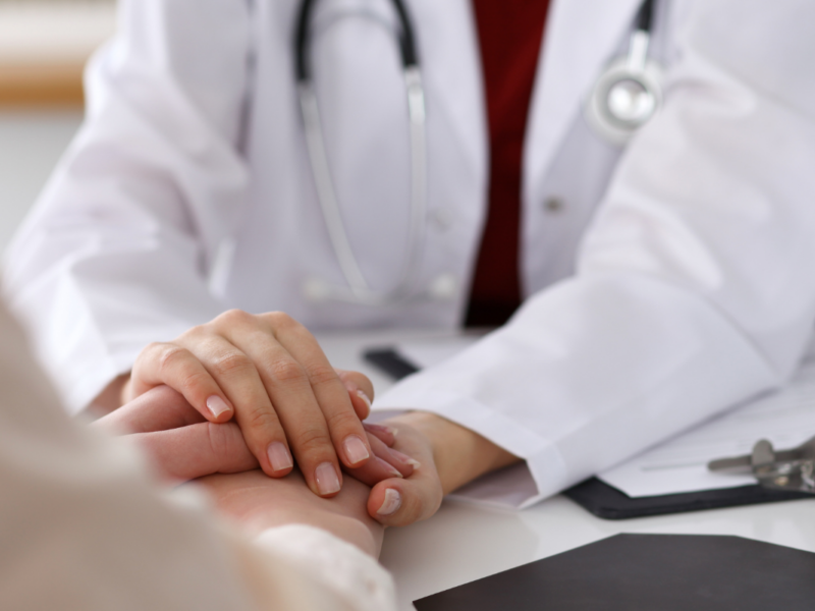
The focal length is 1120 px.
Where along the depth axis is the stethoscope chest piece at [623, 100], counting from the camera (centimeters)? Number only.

55.4

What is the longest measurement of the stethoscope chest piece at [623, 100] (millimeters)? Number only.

45

